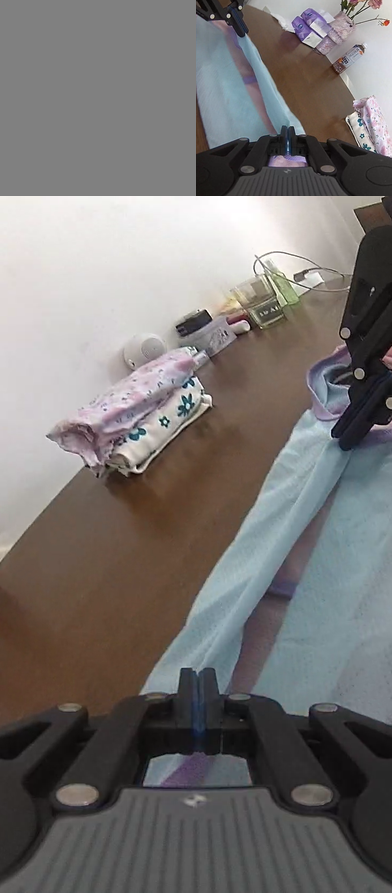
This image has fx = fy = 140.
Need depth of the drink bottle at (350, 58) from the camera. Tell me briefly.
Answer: Roughly 0.591 meters.
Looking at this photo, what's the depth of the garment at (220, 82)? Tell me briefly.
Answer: It's about 0.174 meters away.
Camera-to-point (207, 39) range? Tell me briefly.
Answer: About 0.202 meters.
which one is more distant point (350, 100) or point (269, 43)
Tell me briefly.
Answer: Farther: point (350, 100)
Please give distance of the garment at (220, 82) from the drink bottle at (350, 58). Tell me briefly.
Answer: About 0.583 meters, straight-line.
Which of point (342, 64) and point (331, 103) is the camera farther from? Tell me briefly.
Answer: point (342, 64)
